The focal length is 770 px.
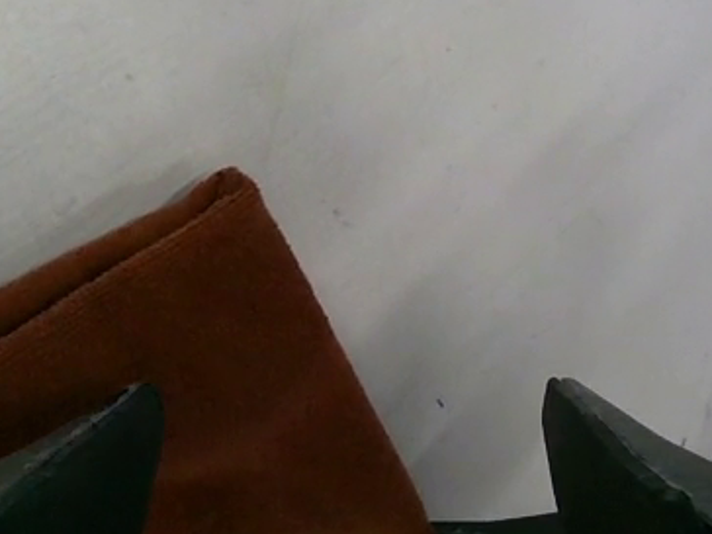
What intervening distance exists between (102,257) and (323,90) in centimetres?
7.7

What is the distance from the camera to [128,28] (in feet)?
0.59

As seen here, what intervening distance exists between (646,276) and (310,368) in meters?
0.18

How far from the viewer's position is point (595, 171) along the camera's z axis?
0.961 feet

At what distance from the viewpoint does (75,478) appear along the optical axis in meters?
0.11

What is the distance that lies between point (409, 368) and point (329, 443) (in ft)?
0.15

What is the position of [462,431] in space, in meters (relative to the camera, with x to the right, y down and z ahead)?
(0.037, 0.057, 0.262)

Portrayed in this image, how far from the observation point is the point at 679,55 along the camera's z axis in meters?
0.32

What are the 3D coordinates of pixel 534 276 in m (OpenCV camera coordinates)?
(0.066, 0.004, 0.278)

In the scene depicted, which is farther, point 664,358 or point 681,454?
point 664,358

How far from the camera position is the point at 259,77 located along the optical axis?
0.20 m

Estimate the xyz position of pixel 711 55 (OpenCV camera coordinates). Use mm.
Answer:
(162, -96, 337)

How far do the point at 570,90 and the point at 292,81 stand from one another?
12.1 cm

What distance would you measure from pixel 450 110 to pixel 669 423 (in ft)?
0.66

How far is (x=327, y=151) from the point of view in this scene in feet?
0.71

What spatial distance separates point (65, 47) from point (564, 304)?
197mm

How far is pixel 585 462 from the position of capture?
118 millimetres

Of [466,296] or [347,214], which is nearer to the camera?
[347,214]

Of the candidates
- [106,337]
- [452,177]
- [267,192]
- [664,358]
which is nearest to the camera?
[106,337]

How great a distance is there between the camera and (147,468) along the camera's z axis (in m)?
0.14

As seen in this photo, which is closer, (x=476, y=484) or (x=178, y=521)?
(x=178, y=521)

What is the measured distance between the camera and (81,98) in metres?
0.17

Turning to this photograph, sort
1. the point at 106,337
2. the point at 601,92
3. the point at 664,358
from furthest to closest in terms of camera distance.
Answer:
the point at 664,358 > the point at 601,92 > the point at 106,337
